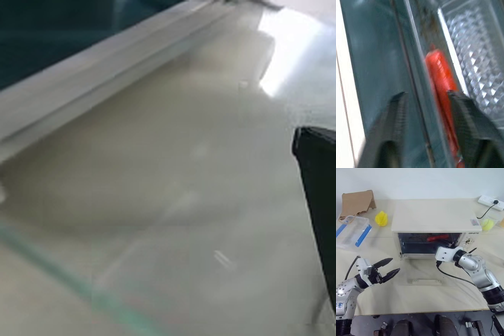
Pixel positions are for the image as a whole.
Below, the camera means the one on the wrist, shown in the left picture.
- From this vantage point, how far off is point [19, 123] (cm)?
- 20.2 centimetres
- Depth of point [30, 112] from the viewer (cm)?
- 20.8 centimetres
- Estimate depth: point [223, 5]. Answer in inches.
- 12.8 inches
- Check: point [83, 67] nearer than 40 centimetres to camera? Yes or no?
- yes
